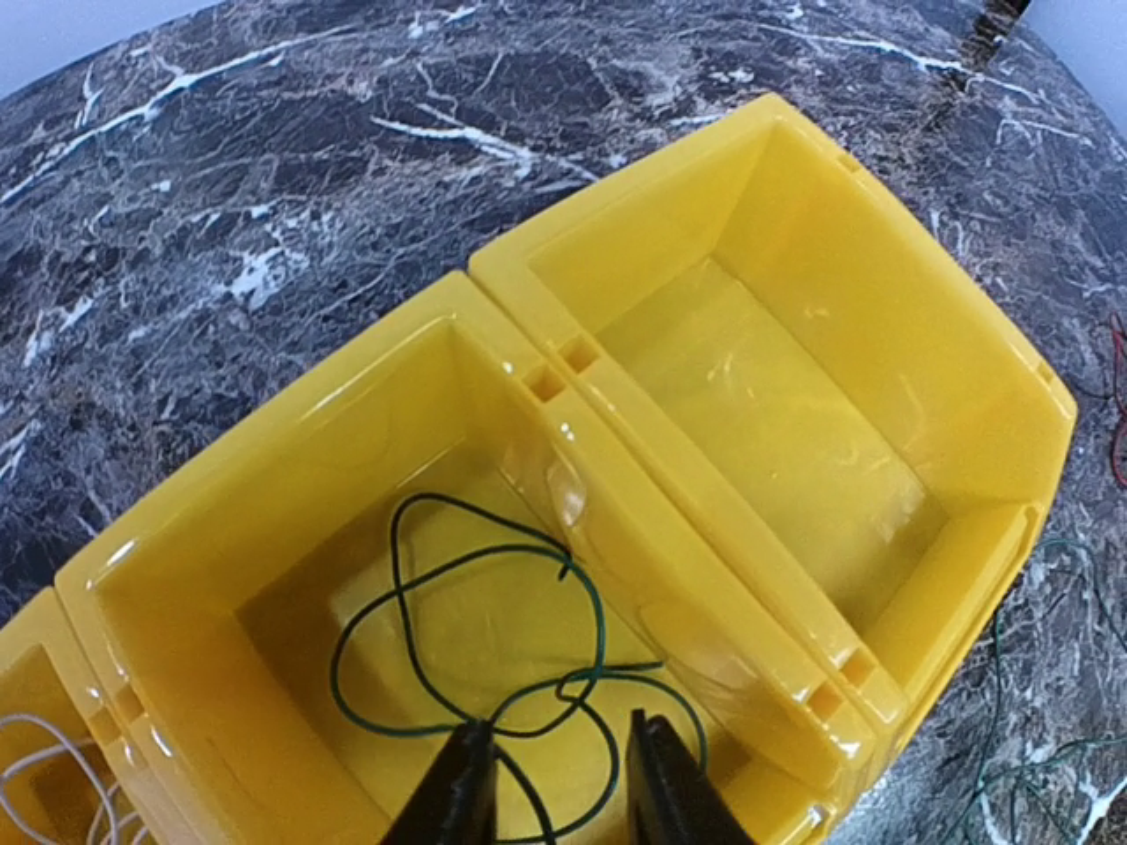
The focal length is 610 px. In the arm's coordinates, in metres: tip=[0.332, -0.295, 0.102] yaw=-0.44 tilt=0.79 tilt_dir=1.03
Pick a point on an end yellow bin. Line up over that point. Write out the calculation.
End yellow bin: pixel (851, 423)
Going straight down, the gripper lands at: (534, 703)
Gap right in the picture ≈ 0.121 m
Gap up in the picture ≈ 0.092 m
Picture right, in the arm's axes = (cos(yaw), sin(yaw)) = (cos(-0.44), sin(-0.44)) = (0.905, -0.426)
Picture up, in the arm's axes = (-sin(yaw), cos(yaw)) = (0.426, 0.905)
Move = gap right × picture right + gap up × picture up = 0.121 × (0.905, -0.426) + 0.092 × (0.426, 0.905) = (0.149, 0.032) m
Goal = tip + move = (0.332, -0.295) + (0.149, 0.032) = (0.481, -0.263) m
Distance to move = √(0.149² + 0.032²) = 0.152 m
Lined up to begin with (within 0.02 m)? 0.152 ≥ 0.02, so no
